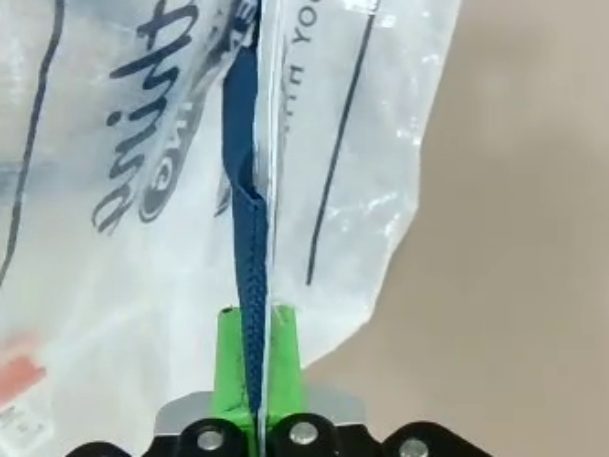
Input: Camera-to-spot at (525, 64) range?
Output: The range from the camera to the spot at (525, 64) is 324mm.
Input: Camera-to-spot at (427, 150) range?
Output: The range from the camera to the spot at (427, 150) is 344mm.
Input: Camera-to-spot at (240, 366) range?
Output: The range from the camera to the spot at (240, 366) is 127mm.
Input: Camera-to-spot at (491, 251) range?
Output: The range from the camera to the spot at (491, 251) is 337mm.
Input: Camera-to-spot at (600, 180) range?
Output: The range from the camera to the spot at (600, 180) is 317mm.
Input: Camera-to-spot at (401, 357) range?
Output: The range from the camera to the spot at (401, 357) is 356mm.
